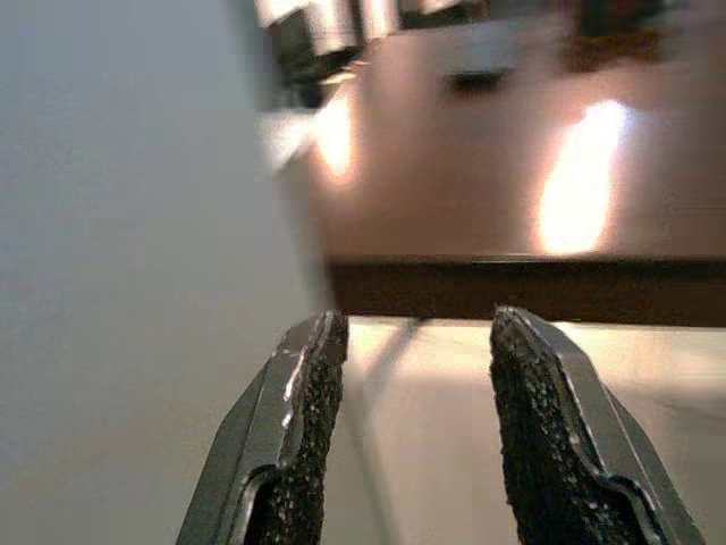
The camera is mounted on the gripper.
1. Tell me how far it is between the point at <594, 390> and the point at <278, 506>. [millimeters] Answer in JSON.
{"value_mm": 53}
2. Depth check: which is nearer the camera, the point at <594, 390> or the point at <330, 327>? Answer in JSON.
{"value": "point at <594, 390>"}
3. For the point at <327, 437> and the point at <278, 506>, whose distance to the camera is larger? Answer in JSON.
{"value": "point at <327, 437>"}
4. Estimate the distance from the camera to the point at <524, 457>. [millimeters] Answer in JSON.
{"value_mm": 84}
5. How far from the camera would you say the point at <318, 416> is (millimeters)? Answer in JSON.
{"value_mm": 85}
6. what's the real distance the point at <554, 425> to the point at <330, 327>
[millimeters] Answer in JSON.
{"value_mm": 46}
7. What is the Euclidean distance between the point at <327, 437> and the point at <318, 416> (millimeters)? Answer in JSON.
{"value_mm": 9}
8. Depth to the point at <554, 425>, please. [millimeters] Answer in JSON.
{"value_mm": 74}
